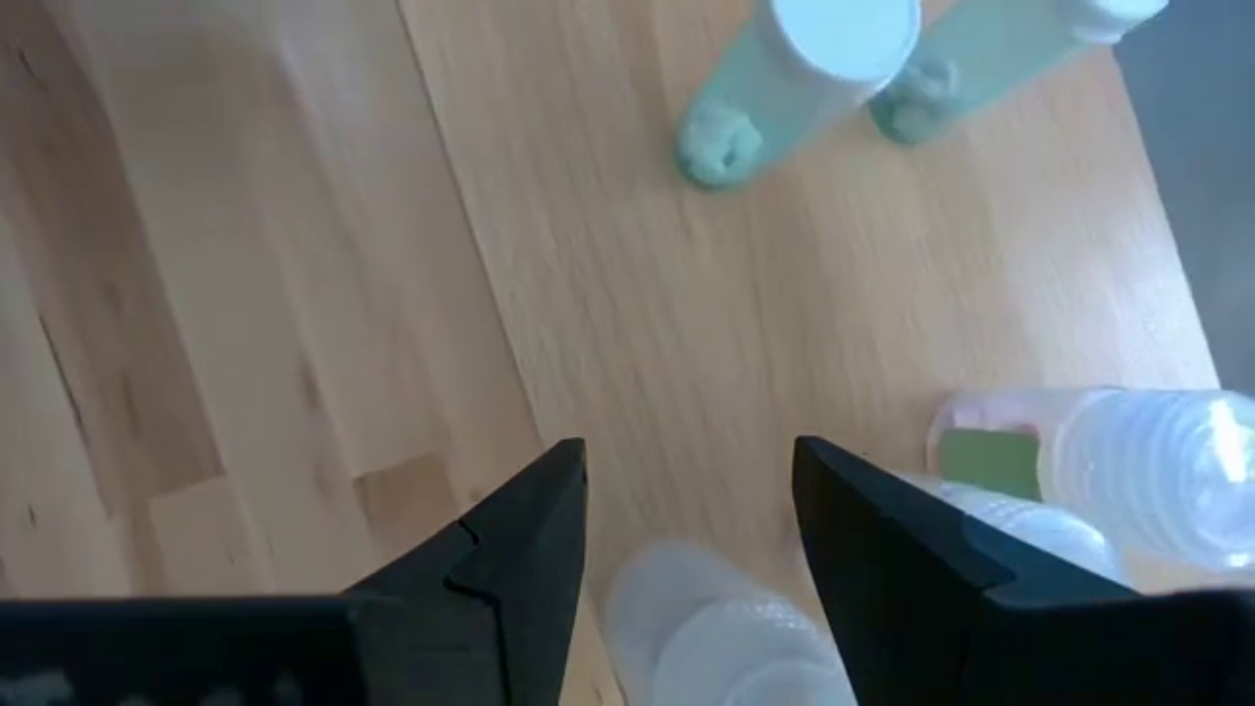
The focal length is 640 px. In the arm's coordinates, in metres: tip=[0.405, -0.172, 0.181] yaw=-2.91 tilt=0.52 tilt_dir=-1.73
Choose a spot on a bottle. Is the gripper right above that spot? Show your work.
Bottle: pixel (816, 51)
Spot straight below the gripper: (649, 453)
Error right in the picture ≈ 0.011 m
Error up in the picture ≈ 0.062 m
Picture right, in the arm's axes = (cos(yaw), sin(yaw)) = (cos(-2.91), sin(-2.91)) = (-0.973, -0.230)
Picture up, in the arm's axes = (-sin(yaw), cos(yaw)) = (0.230, -0.973)
Move = error right × picture right + error up × picture up = 0.011 × (-0.973, -0.230) + 0.062 × (0.230, -0.973) = (0.004, -0.063) m
Goal = tip + move = (0.405, -0.172) + (0.004, -0.063) = (0.409, -0.235) m
Length of the move = √(0.004² + (-0.063)²) = 0.063 m
Lined up (within 0.02 m)? 0.063 ≥ 0.02, so no
